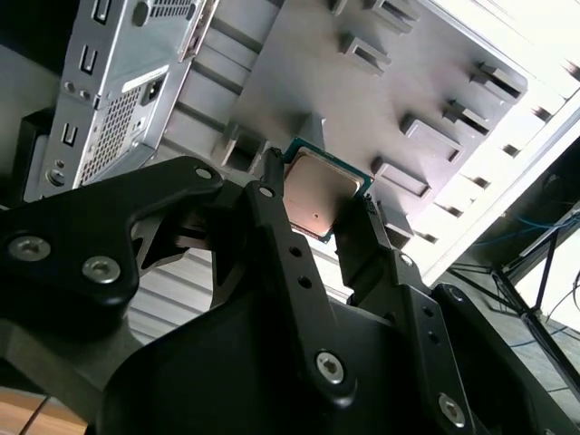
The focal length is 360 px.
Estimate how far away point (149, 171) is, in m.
0.10
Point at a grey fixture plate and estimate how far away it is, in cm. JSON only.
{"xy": [303, 76], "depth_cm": 30.9}
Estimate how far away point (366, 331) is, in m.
0.09
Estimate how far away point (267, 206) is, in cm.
10.5
